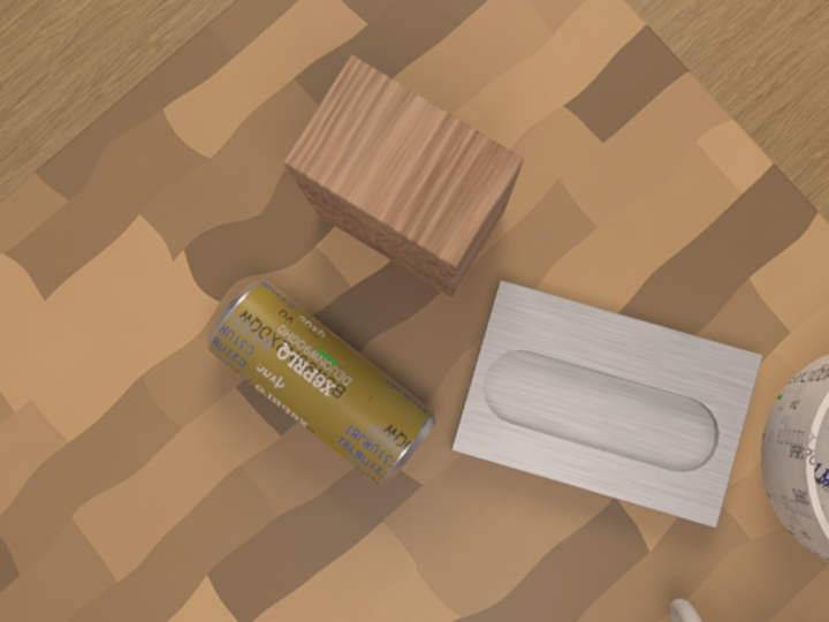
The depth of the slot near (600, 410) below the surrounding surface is 0.4 inches.
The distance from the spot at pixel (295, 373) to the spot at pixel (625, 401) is 7.8 inches.
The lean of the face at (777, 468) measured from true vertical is 2 deg.
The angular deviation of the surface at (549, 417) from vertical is 90 deg.
